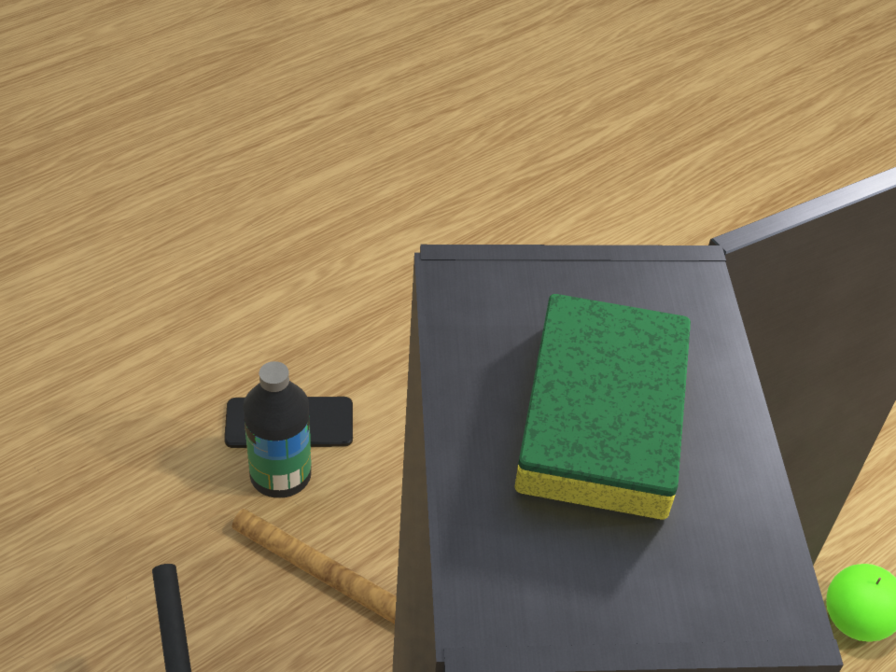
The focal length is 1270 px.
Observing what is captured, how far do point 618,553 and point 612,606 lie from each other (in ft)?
0.089

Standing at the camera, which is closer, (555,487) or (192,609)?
(555,487)

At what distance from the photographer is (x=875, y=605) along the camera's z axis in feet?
4.154

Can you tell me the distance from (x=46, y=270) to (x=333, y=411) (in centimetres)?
43.6

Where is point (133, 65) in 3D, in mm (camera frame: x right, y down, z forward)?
(-473, -406, 1906)

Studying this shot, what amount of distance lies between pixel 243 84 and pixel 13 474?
745 millimetres

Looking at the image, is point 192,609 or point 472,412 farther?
point 192,609

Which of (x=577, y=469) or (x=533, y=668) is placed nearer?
(x=533, y=668)

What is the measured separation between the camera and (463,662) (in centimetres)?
52.8

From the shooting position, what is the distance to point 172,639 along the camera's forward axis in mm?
1125

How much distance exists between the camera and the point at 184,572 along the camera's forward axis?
1.323 m

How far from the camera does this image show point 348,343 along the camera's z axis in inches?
61.11

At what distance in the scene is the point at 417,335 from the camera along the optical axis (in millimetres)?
662

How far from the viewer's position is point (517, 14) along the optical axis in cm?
205.8

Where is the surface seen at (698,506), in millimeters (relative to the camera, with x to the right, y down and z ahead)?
(116, 79, 589)

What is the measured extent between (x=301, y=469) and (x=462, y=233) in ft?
1.525

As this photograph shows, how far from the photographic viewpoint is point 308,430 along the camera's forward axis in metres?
1.349
